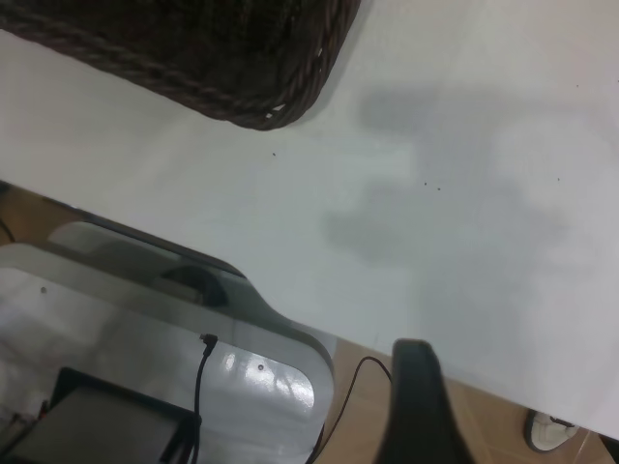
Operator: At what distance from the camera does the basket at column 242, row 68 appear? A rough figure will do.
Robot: Maybe 0.35m.
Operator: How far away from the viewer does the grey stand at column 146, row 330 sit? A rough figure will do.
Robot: Depth: 0.78m.
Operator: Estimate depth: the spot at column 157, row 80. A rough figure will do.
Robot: I'd say 0.31m.
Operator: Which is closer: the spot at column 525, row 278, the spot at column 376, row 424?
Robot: The spot at column 525, row 278 is nearer.
